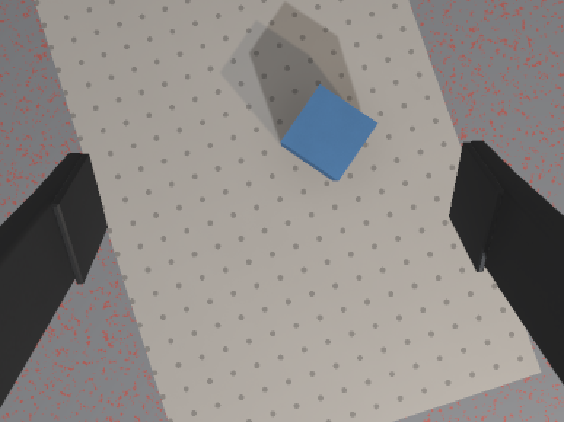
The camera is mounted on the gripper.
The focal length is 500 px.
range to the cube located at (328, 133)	320 mm
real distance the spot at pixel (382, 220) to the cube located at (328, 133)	86 mm
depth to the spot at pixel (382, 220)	369 mm
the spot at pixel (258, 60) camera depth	363 mm
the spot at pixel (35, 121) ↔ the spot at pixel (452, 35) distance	317 mm
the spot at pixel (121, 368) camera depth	379 mm
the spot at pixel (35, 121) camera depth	368 mm
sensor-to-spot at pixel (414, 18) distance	359 mm
